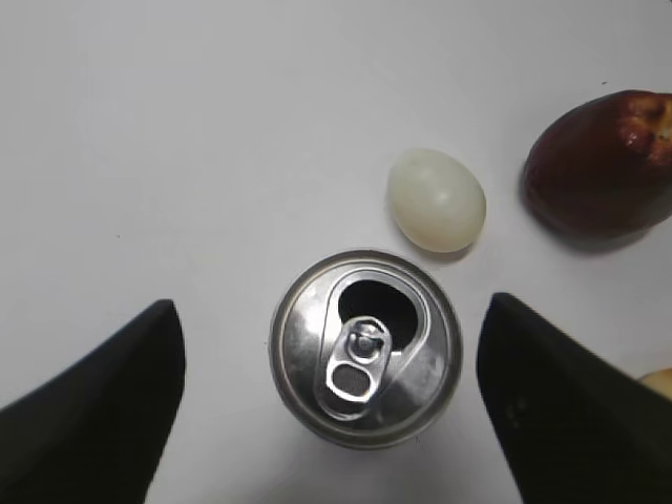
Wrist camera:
Measure point [332, 242] to the dark red apple @ [601, 162], straight line. Answer in centimeters. Just the number.

12.9

Now determine: the small pale egg @ [436, 201] or point [605, 464], which is farther from the camera?

small pale egg @ [436, 201]

Work out how far point [246, 337] is from the small pale egg @ [436, 201]. Answer in centimeters. Just the number.

11.7

